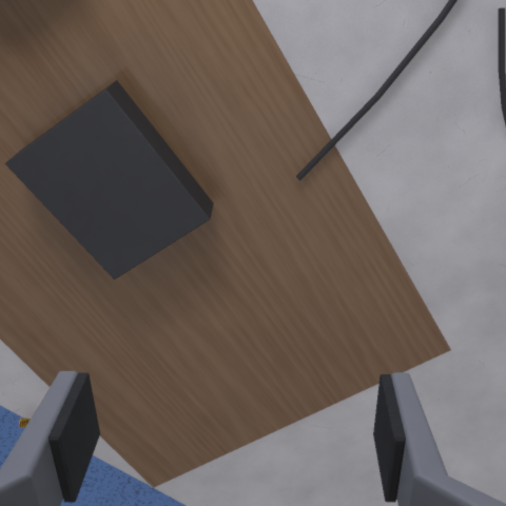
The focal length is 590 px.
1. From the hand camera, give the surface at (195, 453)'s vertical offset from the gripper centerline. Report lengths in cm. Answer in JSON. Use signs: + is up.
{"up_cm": -29.3}
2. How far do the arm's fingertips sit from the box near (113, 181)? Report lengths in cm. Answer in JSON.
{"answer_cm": 25.0}
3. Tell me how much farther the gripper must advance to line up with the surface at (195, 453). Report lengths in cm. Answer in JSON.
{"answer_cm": 25.3}
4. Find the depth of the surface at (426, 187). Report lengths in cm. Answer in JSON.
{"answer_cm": 39.3}
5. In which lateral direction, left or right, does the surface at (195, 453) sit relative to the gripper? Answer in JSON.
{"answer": "left"}
